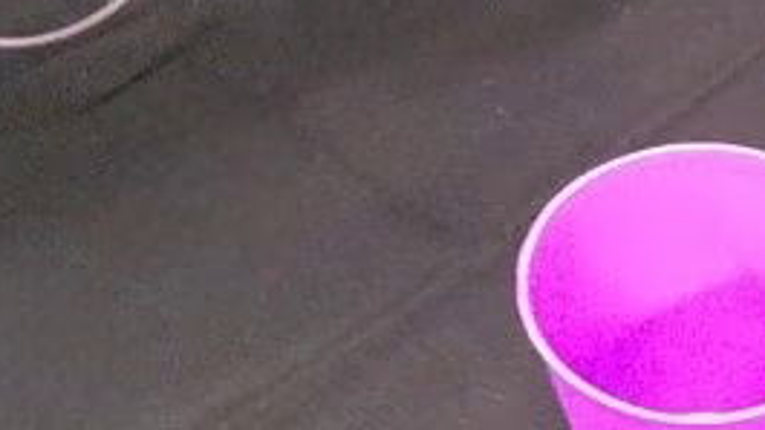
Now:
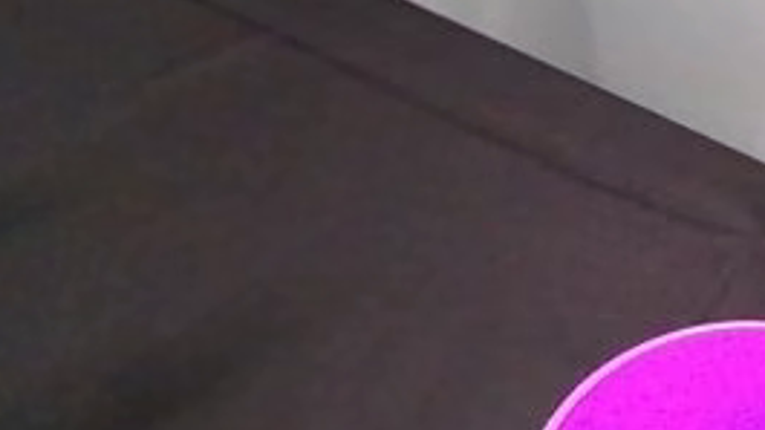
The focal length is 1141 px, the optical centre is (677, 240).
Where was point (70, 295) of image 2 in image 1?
out of view
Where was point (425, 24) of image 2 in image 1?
out of view
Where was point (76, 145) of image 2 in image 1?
out of view
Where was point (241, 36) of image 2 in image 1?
out of view
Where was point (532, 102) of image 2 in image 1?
out of view
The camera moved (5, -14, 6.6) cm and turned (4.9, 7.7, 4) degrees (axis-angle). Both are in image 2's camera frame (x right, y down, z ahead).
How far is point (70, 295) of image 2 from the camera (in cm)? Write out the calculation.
Match in image 1: out of view, so can't triangulate
Depth ~ 40.0 cm
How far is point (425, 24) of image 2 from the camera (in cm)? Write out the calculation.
Match in image 1: out of view, so can't triangulate
Depth ~ 52.9 cm
